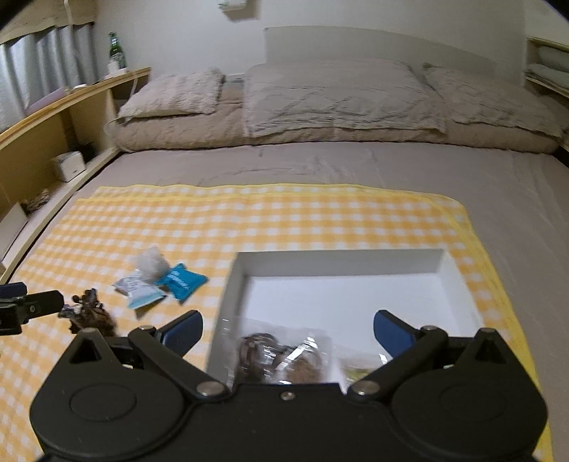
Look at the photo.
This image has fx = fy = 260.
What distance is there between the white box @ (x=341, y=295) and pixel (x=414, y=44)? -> about 120 centimeters
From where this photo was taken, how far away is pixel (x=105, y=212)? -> about 55 centimeters
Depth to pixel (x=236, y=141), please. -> about 81 centimeters
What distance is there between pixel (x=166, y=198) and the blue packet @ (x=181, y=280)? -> about 29 centimeters
